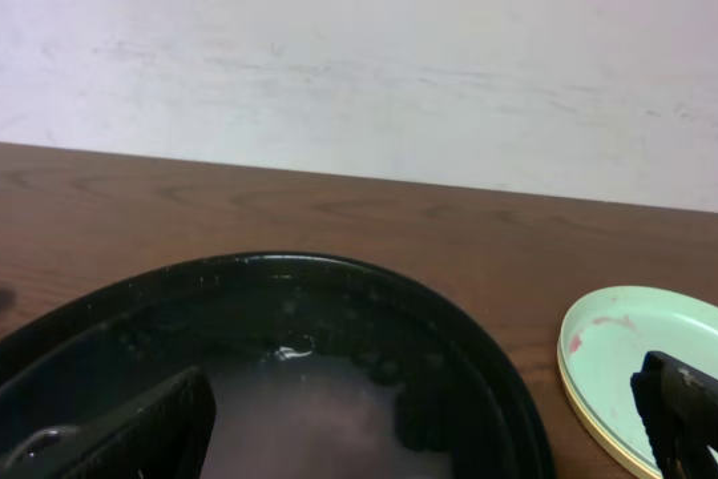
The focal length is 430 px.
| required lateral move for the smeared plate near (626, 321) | Right. |
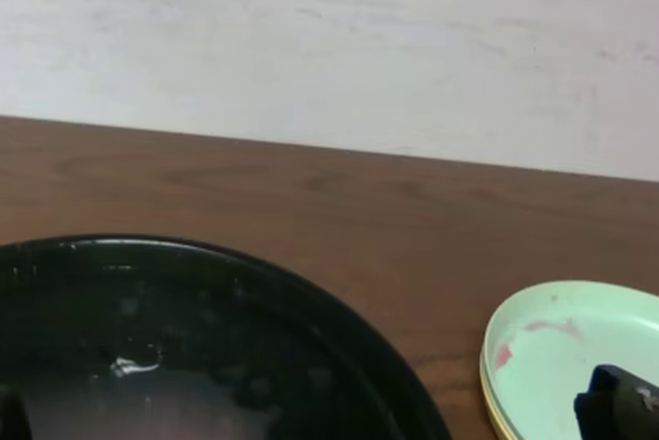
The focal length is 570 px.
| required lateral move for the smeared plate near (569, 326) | Right. |
